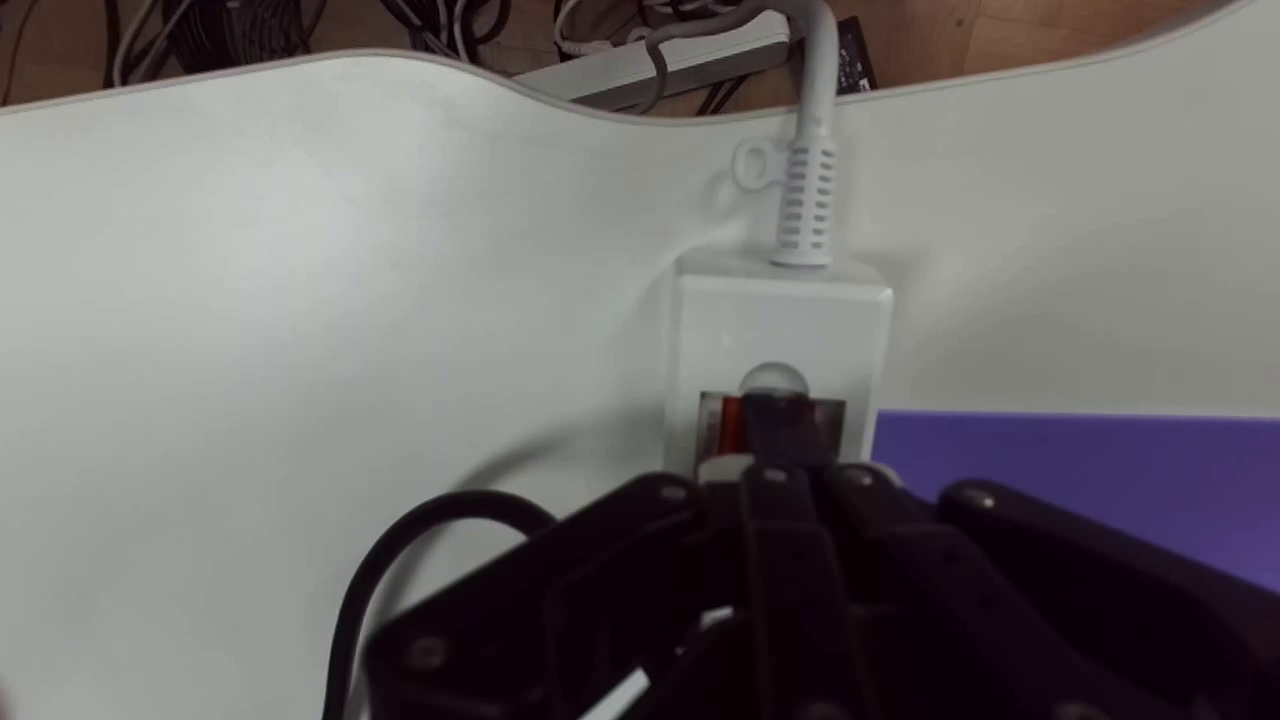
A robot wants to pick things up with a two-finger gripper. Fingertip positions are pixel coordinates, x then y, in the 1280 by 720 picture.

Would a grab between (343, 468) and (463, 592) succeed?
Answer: Yes

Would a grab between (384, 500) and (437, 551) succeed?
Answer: Yes

